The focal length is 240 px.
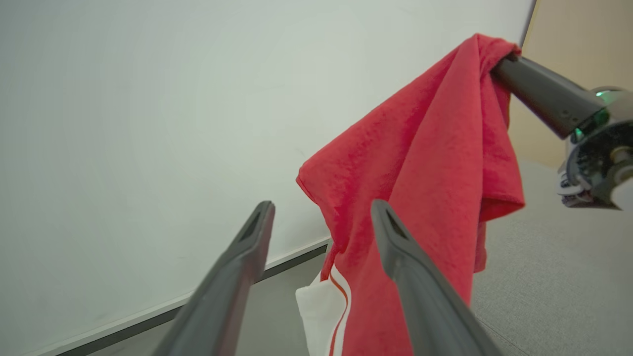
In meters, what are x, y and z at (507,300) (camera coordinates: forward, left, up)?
(0.389, -0.315, -0.187)

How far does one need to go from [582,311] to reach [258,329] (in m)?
0.70

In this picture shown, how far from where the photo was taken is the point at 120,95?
0.44 m

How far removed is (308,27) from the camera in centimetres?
60.4

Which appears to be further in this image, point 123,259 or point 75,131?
point 123,259

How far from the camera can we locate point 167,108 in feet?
1.61

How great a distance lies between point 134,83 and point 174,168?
185 mm

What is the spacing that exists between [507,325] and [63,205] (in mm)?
813

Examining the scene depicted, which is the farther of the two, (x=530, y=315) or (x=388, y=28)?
(x=388, y=28)

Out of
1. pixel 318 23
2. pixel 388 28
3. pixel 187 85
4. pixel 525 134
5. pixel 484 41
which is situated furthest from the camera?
pixel 525 134

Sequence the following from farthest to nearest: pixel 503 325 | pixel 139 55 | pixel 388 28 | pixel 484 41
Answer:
pixel 388 28, pixel 139 55, pixel 503 325, pixel 484 41

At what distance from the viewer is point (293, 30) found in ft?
1.92

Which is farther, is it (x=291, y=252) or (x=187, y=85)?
(x=291, y=252)

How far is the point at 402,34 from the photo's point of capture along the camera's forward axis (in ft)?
2.61

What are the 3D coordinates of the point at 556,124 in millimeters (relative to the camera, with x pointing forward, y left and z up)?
(142, -147, 39)

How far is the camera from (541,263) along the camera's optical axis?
442 mm

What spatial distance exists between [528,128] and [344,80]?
3.376 feet

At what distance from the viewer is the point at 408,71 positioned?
0.88m

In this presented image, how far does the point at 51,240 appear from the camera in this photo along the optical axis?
45.1 centimetres

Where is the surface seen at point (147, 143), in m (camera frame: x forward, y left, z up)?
(0.494, 0.353, 0.094)

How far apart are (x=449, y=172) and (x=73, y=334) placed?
0.84m

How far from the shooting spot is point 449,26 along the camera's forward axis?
920 mm

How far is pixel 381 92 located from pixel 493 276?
2.134ft
